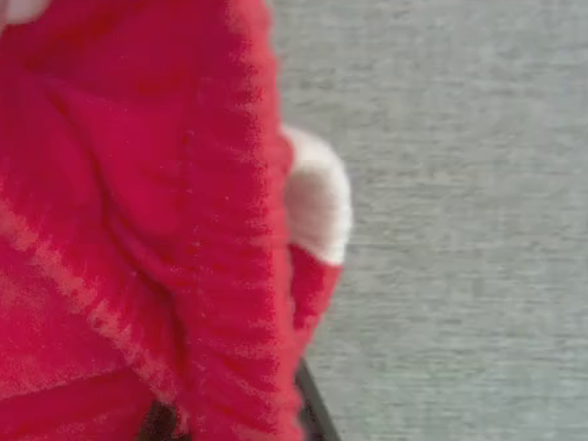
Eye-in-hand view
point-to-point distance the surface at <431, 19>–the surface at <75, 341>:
80 mm
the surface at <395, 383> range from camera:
113 mm
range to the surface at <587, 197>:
119 mm
